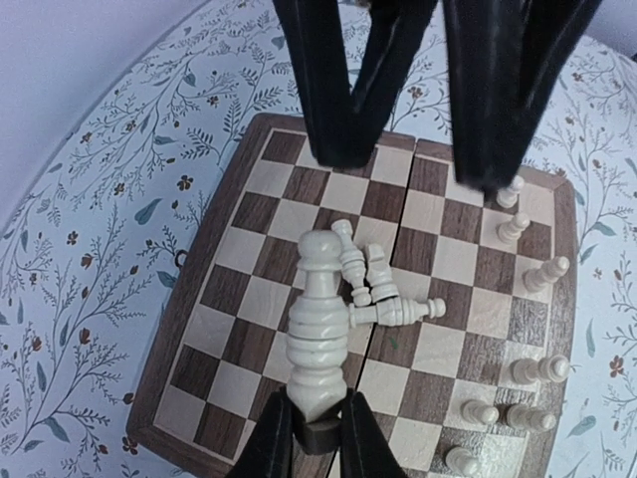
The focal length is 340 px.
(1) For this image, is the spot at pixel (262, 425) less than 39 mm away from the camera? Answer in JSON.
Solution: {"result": false}
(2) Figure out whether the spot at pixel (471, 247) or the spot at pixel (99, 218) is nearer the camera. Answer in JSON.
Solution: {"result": "spot at pixel (471, 247)"}
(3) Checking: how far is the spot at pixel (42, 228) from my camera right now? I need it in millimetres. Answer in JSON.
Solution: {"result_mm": 304}
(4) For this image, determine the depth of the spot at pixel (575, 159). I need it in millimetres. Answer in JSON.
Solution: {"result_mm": 263}
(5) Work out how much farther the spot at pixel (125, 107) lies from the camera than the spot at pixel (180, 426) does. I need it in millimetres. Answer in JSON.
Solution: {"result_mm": 173}
